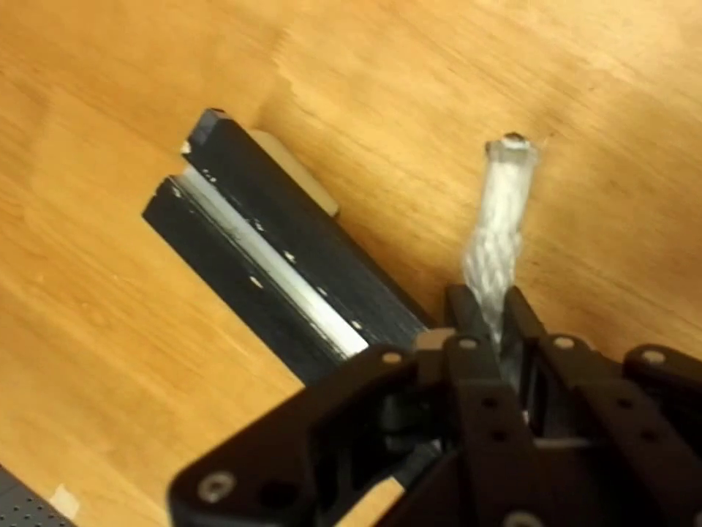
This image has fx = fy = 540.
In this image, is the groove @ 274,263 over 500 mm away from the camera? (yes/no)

no

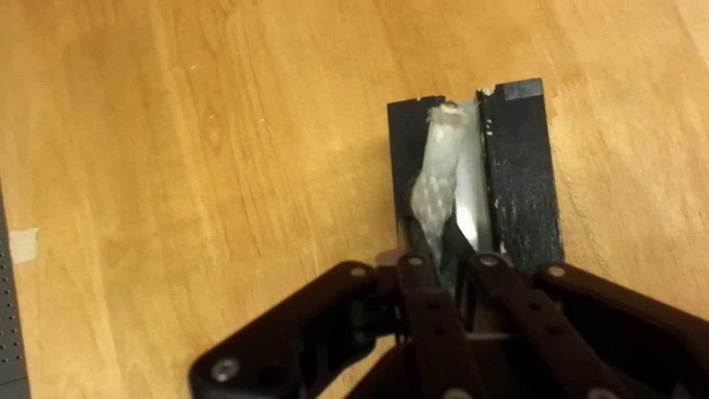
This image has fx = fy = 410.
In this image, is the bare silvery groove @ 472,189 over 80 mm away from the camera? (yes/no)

yes

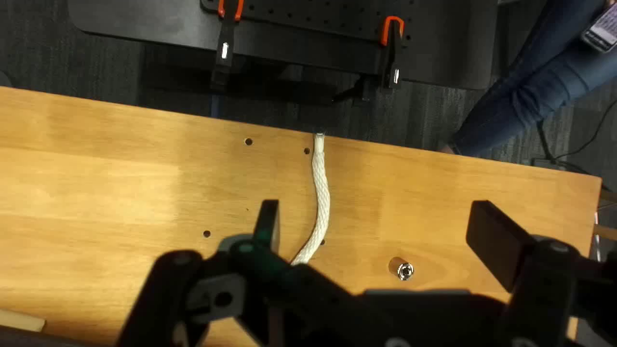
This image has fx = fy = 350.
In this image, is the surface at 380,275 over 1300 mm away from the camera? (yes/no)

no

